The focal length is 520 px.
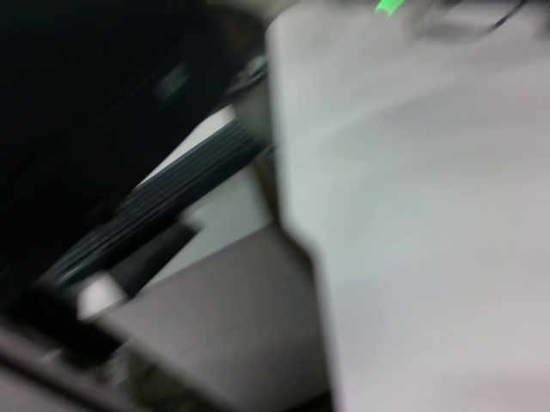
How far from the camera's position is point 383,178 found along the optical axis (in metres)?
0.444

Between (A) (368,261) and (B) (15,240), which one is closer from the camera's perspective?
(A) (368,261)

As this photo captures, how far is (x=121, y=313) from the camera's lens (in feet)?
2.779

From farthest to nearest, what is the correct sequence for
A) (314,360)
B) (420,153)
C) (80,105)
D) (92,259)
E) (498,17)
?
1. (314,360)
2. (92,259)
3. (80,105)
4. (498,17)
5. (420,153)

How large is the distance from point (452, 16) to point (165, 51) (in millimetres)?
418

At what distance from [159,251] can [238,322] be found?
19.1 centimetres

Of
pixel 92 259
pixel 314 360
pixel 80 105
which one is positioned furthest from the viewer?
pixel 314 360

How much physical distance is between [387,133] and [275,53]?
257mm

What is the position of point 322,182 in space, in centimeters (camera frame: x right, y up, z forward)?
(3.9, 2.3, 47.5)

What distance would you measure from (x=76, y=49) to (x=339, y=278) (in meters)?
0.529

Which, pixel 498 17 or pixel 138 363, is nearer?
pixel 498 17

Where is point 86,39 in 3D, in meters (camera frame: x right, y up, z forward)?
(-0.266, 0.230, 0.719)

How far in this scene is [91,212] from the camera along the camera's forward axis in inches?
32.13

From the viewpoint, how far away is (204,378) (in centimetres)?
100.5

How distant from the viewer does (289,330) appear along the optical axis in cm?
96.8

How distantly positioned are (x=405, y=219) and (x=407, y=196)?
23mm

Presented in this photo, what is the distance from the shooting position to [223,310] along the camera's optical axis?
2.921ft

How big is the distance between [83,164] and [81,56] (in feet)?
0.505

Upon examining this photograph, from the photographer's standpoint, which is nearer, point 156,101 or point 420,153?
point 420,153

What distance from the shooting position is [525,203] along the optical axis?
0.367 metres

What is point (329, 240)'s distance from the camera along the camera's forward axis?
427mm

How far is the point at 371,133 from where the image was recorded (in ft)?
1.603

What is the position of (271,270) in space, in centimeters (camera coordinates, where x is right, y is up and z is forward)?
(-1.6, -10.5, 85.8)
